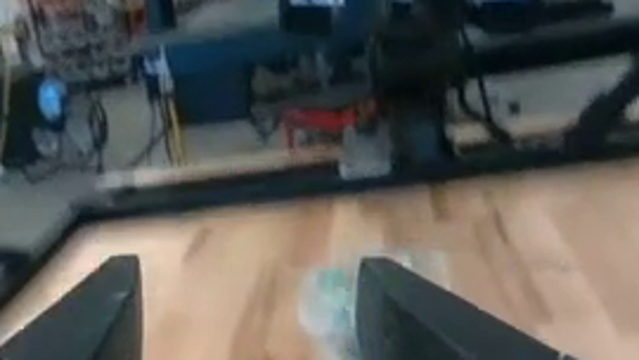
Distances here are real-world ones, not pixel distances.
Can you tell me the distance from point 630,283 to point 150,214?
378 millimetres

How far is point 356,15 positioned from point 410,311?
1.756 ft

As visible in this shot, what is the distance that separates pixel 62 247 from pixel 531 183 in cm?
37.0

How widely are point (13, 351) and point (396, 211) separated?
1.682 ft

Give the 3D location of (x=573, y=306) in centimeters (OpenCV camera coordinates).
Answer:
(12.9, 6.5, 42.9)

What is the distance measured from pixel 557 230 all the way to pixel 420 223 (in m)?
0.089

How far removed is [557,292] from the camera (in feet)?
1.465

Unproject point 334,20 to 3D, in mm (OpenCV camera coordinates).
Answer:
(9, -126, 613)

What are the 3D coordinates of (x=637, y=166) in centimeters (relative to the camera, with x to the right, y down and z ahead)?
(21.5, -1.0, 57.6)

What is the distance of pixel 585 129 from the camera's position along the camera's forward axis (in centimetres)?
66.1

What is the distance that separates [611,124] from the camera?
0.667 metres

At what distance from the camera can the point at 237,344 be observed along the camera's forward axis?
44.7cm

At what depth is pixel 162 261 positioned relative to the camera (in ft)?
1.857

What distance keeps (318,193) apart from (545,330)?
25.8 cm

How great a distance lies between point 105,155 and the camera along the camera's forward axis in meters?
3.462

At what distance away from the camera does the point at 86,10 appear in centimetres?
350.9

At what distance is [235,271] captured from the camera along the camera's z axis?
0.534 meters

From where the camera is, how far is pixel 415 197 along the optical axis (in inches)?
23.39
